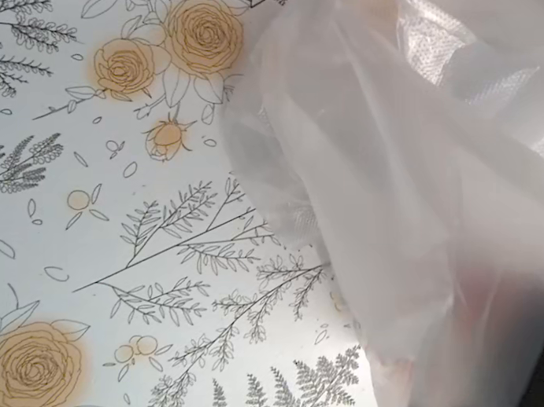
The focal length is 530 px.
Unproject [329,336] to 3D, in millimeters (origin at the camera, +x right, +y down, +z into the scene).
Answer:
(37, 74, 331)

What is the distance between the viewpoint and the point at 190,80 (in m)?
0.301

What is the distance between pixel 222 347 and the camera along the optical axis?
1.049 ft

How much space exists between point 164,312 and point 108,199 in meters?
0.062

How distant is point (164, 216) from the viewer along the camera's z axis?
1.005ft

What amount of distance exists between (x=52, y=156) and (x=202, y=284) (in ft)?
0.306

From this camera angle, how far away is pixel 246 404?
0.325m

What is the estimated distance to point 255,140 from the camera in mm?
311

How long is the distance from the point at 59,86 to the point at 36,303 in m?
0.098

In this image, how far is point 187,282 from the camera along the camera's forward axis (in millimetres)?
312

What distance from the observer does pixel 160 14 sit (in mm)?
294

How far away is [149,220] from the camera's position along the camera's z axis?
1.001 ft

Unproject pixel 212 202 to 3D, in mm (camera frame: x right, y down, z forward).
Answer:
(-28, -2, 310)

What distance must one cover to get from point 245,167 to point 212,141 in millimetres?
22

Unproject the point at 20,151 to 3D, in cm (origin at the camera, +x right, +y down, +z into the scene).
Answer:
(-11.1, -2.6, 29.2)

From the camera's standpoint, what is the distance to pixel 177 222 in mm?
308

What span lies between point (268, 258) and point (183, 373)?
0.225 feet

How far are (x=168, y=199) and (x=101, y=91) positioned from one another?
0.060 meters
